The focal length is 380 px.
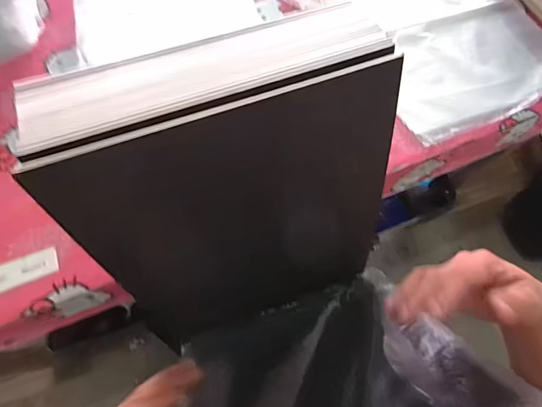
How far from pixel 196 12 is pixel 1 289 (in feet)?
1.536

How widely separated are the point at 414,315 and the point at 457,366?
3.04 inches

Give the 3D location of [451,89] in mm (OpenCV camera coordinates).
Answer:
(279, -176, 544)

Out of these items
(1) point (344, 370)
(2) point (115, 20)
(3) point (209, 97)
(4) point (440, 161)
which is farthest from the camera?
(2) point (115, 20)

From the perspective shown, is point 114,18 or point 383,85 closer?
point 383,85

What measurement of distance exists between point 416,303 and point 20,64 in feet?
2.039

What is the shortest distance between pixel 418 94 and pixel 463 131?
10.0cm

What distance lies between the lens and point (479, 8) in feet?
1.966

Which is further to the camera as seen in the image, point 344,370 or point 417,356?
point 344,370

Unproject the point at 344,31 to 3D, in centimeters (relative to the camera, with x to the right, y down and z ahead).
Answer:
(5.6, -13.0, 26.9)

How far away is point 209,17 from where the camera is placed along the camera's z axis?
0.608 metres

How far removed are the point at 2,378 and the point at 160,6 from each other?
42.95 inches

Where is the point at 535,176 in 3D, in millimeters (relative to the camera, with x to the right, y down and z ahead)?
(871, -88, 1161)

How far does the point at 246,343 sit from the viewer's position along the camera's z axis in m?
0.530

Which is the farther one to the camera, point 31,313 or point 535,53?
point 535,53

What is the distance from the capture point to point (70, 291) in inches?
18.24

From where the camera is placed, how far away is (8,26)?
560 mm

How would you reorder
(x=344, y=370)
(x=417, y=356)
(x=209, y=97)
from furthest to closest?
(x=344, y=370)
(x=417, y=356)
(x=209, y=97)

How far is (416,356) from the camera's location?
0.328 metres

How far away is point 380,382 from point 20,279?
0.402 meters

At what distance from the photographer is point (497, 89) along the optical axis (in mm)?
535

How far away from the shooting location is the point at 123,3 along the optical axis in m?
0.601

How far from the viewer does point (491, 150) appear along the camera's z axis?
1.838 feet
